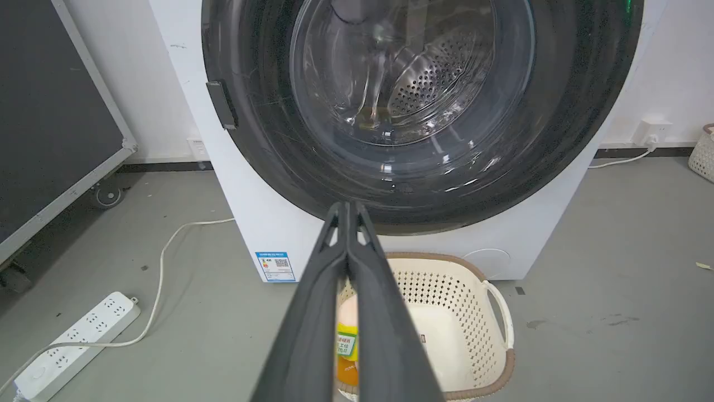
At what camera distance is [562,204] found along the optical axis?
0.46 m

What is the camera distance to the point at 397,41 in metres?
0.35

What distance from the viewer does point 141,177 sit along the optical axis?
3.752 feet

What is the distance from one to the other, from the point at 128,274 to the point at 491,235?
3.053ft

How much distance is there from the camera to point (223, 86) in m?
0.32

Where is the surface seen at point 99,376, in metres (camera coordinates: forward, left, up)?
(0.535, 0.528, -0.375)

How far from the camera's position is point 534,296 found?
2.000 feet

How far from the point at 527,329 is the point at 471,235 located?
0.25 m

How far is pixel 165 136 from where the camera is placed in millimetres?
1042

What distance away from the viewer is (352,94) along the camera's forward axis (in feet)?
1.31

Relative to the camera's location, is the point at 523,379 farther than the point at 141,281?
No

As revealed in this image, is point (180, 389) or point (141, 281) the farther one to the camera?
point (141, 281)

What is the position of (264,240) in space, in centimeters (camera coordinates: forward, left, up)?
(54.8, 17.9, -9.1)

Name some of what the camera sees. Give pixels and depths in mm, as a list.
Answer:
- door [558, 111]: 327 mm
- dark wheeled panel [50, 122]: 716 mm

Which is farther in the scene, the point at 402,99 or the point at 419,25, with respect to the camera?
the point at 402,99

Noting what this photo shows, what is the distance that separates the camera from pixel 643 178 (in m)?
0.89

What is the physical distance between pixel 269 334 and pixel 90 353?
39.4cm

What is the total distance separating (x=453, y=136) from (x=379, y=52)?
170mm
